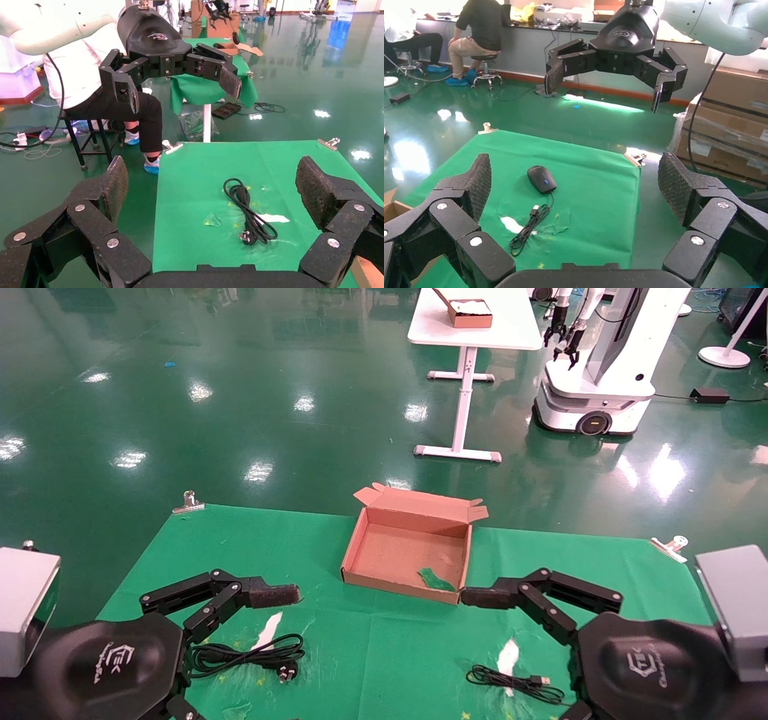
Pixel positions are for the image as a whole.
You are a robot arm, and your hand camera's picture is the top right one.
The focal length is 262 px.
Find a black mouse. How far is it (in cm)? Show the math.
Pixel: (542, 178)
Edges: (532, 185), (550, 173)
Size in pixels = √((550 − 532)² + (185 − 173)²) = 22 px
True size ≈ 5.9 cm
Distance from the camera = focal length × true size / size in pixels = 262 × 5.9 / 22 = 70.3 cm
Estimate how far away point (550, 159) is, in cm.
81.4
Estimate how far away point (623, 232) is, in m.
0.59
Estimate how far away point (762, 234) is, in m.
0.09
